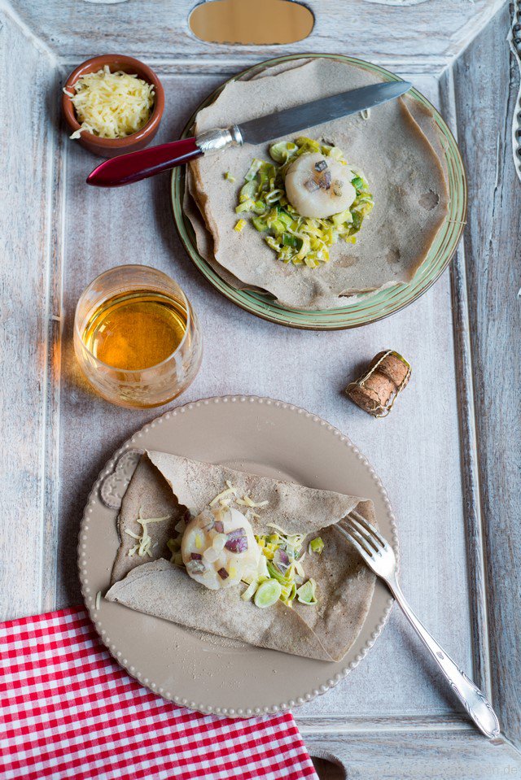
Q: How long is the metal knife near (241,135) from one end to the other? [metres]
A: The span of the metal knife near (241,135) along its longest direction is 0.237 metres.
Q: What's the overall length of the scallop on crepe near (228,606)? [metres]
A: Physically, the scallop on crepe near (228,606) is about 0.177 metres in length.
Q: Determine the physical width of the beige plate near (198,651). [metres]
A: The real width of the beige plate near (198,651) is roughly 0.213 metres.
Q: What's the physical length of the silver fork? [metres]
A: The span of the silver fork along its longest direction is 0.181 metres.
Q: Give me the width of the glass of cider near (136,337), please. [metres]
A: The real-world width of the glass of cider near (136,337) is close to 0.086 metres.
